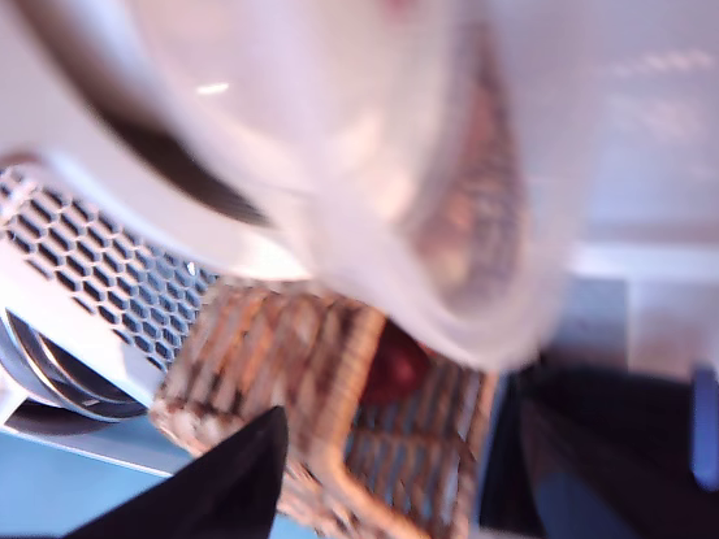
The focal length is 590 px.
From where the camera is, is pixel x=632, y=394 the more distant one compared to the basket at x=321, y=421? Yep.
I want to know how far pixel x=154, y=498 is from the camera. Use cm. Roughly 9.1 cm.
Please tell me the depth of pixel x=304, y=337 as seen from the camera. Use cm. Roughly 25.7 cm.
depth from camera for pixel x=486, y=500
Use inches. Roughly 18.9 in.
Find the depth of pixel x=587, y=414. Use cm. Roughly 45.1 cm.
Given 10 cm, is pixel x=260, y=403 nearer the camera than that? Nope.
